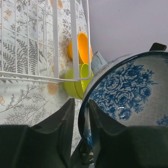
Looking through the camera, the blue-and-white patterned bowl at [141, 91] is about 169 mm away.
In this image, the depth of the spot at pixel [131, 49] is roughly 652 mm.
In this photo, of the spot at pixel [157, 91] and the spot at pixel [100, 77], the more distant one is the spot at pixel [157, 91].
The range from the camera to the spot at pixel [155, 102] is 167 mm.
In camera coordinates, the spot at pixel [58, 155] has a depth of 61 mm.
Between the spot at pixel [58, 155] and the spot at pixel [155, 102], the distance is 145 mm.
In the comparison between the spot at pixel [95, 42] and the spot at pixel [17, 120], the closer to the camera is the spot at pixel [17, 120].
